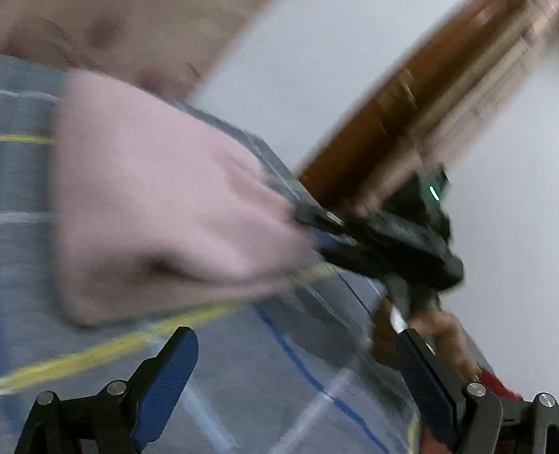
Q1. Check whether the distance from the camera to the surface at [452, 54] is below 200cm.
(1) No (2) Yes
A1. 2

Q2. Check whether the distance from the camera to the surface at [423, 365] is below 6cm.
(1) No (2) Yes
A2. 1

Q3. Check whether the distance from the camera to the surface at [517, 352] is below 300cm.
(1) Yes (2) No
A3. 1

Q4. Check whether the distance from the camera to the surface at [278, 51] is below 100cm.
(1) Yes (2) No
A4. 1

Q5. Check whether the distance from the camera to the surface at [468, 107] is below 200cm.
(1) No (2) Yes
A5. 2

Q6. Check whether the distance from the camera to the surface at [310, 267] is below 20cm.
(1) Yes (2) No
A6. 2

